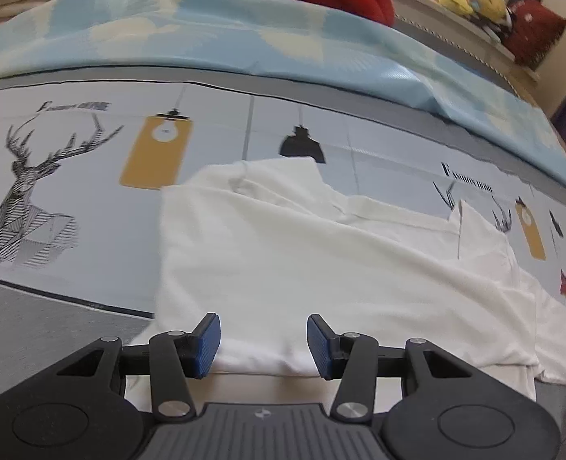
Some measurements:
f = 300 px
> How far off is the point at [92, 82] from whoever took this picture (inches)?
14.4 in.
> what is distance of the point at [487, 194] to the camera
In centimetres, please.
42.5 cm.
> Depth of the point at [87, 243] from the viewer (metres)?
0.252 m.
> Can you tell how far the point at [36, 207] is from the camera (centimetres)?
25.4 cm.
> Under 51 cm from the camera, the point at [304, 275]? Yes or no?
Yes.
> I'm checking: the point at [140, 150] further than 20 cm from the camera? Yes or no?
Yes.
